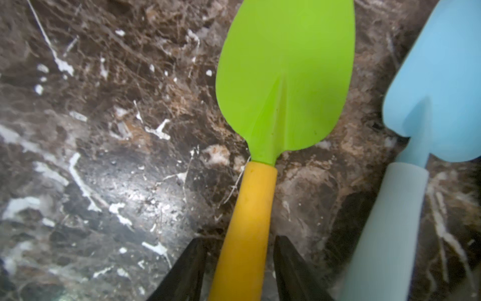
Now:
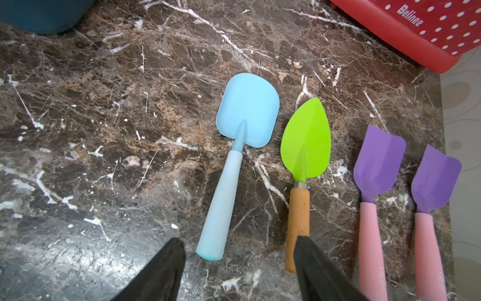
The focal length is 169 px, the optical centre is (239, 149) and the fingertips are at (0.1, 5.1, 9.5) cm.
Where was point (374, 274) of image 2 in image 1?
out of view
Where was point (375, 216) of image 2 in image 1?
out of view
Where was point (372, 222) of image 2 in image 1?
out of view
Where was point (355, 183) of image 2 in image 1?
out of view
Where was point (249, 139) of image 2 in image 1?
[440, 145]
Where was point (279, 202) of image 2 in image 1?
[455, 264]
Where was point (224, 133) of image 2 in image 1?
[388, 124]
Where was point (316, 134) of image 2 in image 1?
out of view
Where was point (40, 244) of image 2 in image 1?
[82, 270]
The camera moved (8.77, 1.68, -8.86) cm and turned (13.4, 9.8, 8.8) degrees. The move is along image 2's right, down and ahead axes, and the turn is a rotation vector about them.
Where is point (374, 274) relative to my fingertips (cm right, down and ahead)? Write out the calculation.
Match in image 1: out of view, so can't triangulate
Estimated depth: about 18.6 cm
Right of the camera: about 14.9 cm
Down from the camera: about 12.8 cm
Offset = (right, down, depth) - fingertips = (14.9, 12.8, 18.6) - (0.1, 5.1, 9.5) = (14.8, 7.7, 9.1) cm
Would the fingertips close on that exact spot? no
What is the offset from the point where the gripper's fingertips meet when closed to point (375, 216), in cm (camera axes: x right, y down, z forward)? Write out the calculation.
Match in image 1: out of view, so can't triangulate
Estimated depth: about 21.4 cm
Right of the camera: about 17.3 cm
Down from the camera: about 7.9 cm
Offset = (right, down, depth) - fingertips = (17.3, 7.9, 21.4) - (0.1, 5.1, 9.5) = (17.2, 2.8, 11.9) cm
Would the fingertips close on that exact spot? no
